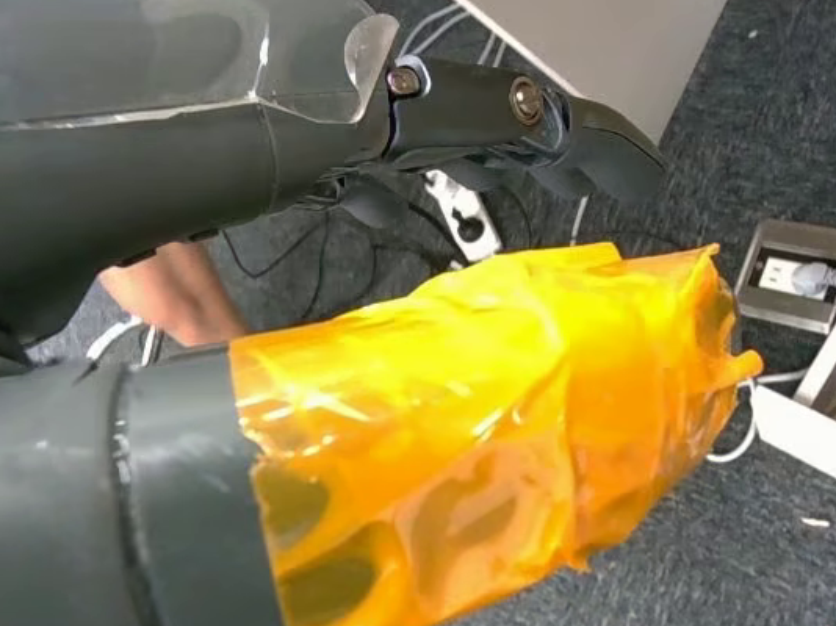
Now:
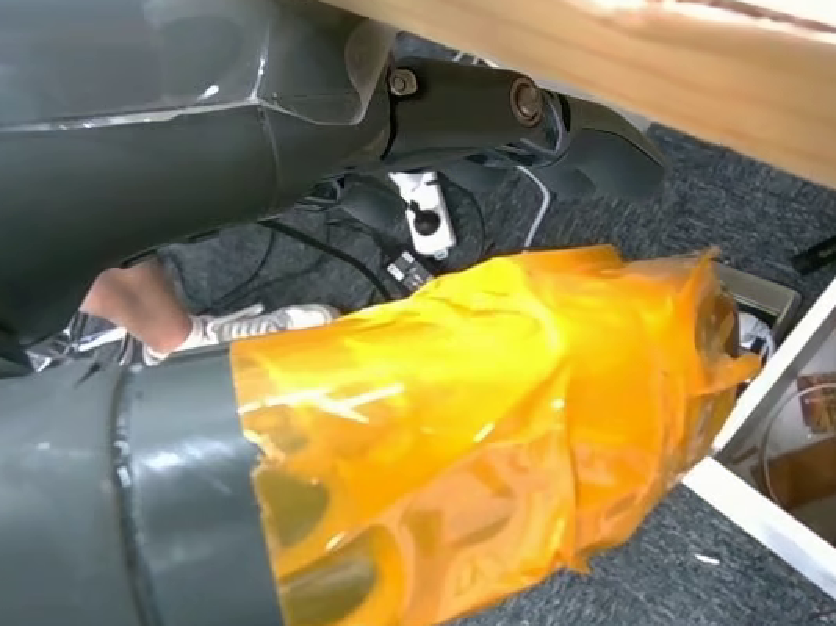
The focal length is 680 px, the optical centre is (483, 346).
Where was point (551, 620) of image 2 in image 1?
[659, 609]
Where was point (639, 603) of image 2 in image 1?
[750, 578]
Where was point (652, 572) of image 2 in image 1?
[758, 543]
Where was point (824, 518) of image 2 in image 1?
out of view
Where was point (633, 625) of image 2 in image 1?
[747, 602]
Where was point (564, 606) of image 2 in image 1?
[670, 592]
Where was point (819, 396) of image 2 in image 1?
out of view
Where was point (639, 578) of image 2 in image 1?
[746, 552]
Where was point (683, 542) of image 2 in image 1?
[786, 507]
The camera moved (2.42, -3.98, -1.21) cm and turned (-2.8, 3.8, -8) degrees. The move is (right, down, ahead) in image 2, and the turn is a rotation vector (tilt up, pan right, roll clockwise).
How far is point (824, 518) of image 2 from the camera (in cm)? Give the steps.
Same point in image 1: out of view, so can't triangulate
Estimated depth ~ 66.0 cm
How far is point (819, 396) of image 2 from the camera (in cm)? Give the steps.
Same point in image 1: out of view, so can't triangulate
Estimated depth ~ 69.7 cm
